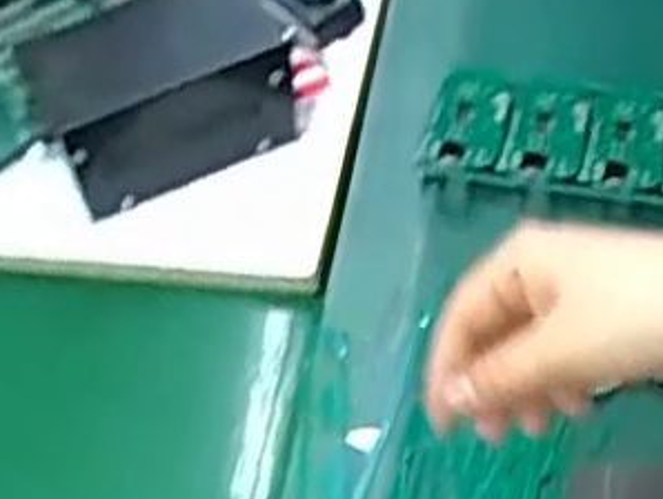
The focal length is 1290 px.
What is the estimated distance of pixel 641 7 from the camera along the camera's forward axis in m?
1.10

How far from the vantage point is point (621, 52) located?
1.12m

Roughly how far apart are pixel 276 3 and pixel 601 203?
23.6 cm

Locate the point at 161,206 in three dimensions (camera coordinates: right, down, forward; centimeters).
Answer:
(-10.0, -2.5, 78.0)

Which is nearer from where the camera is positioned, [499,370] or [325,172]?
[499,370]

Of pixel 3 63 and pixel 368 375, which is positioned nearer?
pixel 368 375

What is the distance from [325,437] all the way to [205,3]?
0.933 ft

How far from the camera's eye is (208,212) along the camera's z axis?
29.97 inches

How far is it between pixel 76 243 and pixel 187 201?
0.07m

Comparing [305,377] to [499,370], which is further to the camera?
[305,377]

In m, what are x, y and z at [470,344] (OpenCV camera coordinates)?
(0.051, 0.035, 0.474)

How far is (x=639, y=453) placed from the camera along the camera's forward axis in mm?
619

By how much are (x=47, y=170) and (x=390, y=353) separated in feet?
0.79

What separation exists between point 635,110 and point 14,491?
44.3 centimetres

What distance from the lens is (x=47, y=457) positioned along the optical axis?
0.80 m

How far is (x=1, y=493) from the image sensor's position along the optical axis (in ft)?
2.62

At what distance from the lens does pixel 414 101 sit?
0.77m

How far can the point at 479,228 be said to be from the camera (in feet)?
2.34

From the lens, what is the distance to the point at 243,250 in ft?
2.40

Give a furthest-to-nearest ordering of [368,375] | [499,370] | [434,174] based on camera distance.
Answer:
[434,174], [368,375], [499,370]

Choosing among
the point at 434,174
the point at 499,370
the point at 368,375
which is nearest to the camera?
the point at 499,370

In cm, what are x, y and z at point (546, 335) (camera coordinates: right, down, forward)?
(7.5, 3.0, 44.6)

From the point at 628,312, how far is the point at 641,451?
207 mm
